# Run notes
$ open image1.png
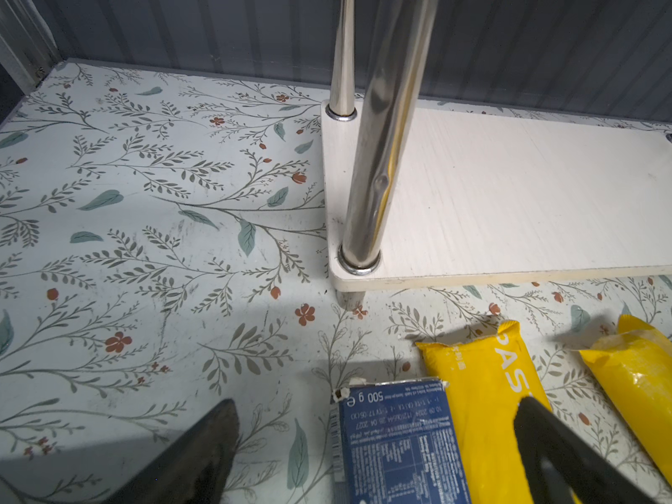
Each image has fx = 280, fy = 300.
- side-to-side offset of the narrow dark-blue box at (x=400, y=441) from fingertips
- 0.6 in to the right
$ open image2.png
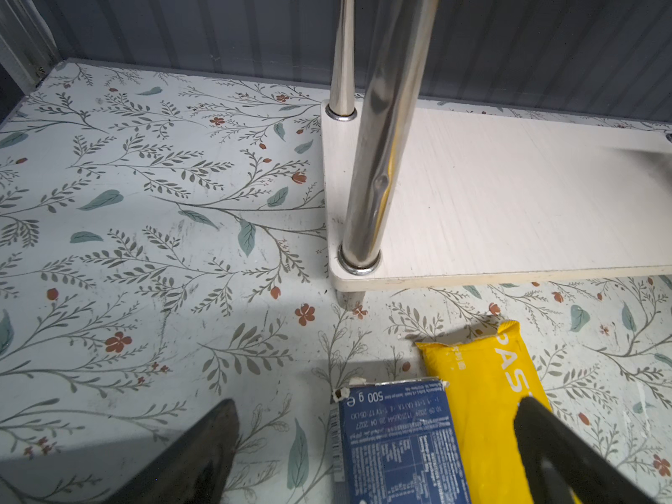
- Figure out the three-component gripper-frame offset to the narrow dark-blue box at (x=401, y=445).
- 0.6 in to the right / 3.2 in down / 1.5 in forward
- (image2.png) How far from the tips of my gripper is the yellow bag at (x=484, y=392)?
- ~5.2 in
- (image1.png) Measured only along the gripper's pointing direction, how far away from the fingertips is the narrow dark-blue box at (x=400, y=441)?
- ~1.5 in
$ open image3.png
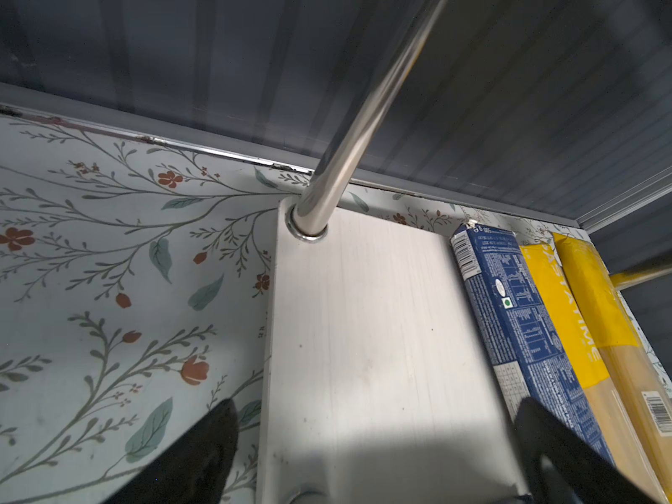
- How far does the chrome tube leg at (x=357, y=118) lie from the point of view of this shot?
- ~5.0 in
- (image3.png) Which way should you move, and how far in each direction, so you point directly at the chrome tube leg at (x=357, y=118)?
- 0.3 in to the left / 3.2 in up
